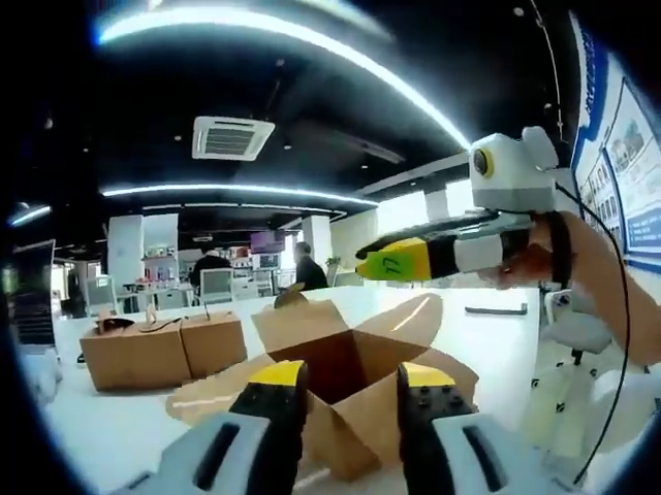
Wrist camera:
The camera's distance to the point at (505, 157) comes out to 0.12 meters.
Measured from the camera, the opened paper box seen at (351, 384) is 0.22 meters away.
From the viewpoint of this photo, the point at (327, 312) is 0.24 meters away.
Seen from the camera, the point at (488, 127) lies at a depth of 2.28 meters.
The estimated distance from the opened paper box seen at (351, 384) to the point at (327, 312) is 0.09 meters.
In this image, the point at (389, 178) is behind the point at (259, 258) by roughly 0.97 meters.
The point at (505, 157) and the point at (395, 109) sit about 2.91 meters from each other.
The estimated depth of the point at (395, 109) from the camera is 2.24 meters.
